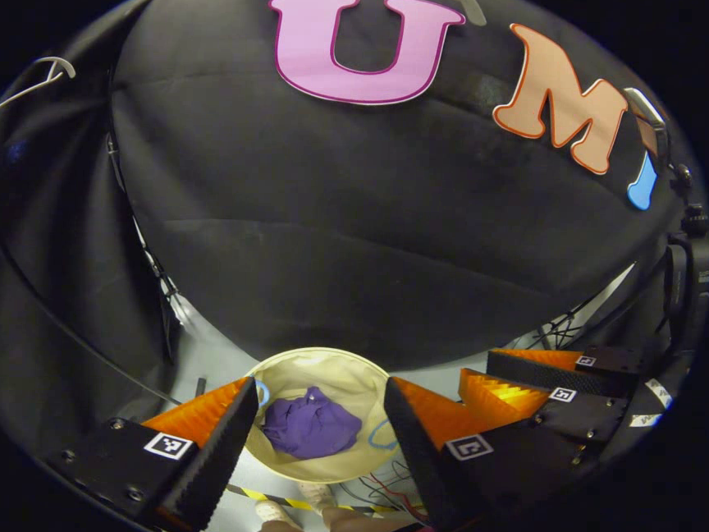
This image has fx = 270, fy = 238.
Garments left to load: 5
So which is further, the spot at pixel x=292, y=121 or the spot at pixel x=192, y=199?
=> The spot at pixel x=192, y=199.
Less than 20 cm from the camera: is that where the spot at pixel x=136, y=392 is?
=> No.
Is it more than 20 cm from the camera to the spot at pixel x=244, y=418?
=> No.
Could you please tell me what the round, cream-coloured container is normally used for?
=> It is normally used for holding items such as laundry.
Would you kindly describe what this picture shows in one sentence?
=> A wide-angle view shows black and orange grippers around a round cream container with a purple cloth inside, in front of a black fabric backdrop with large colourful letters on it.
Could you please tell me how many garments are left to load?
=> 5 garments
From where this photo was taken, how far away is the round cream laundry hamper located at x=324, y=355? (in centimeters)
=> About 53.6 cm.
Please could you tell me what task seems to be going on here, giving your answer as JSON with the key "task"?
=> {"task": "handling a round fabric container with cloth inside"}
